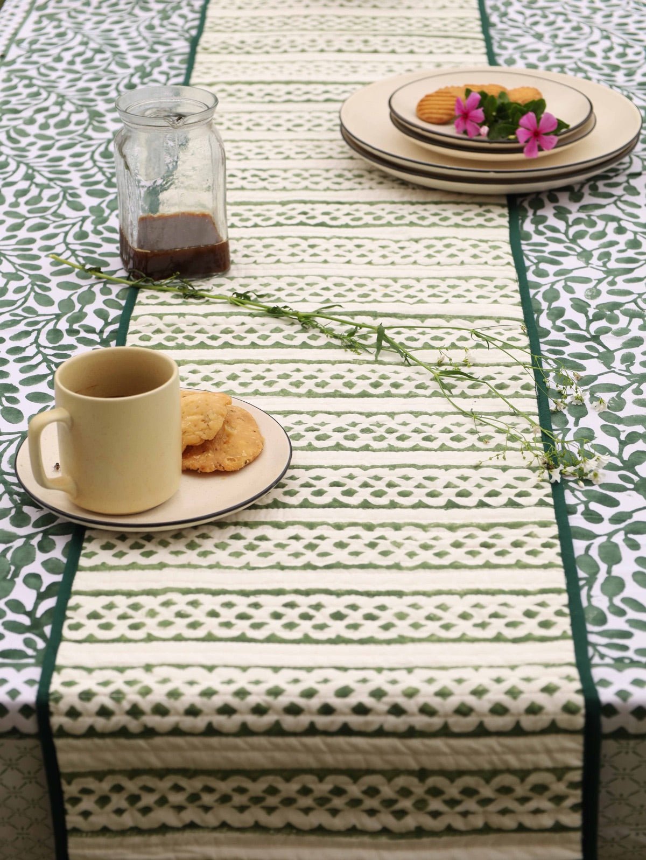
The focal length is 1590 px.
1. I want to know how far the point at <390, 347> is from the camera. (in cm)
Somewhere near 118.0 cm.
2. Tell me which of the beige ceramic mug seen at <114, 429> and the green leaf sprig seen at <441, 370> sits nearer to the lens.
The beige ceramic mug sits closer.
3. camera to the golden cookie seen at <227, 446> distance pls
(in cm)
It's about 103.7 cm away.
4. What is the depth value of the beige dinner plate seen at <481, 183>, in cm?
Roughly 137.0 cm from the viewpoint.
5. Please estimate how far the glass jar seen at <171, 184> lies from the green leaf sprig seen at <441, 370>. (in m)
Around 0.275 m.
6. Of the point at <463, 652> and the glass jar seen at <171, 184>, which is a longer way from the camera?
It's the glass jar seen at <171, 184>.
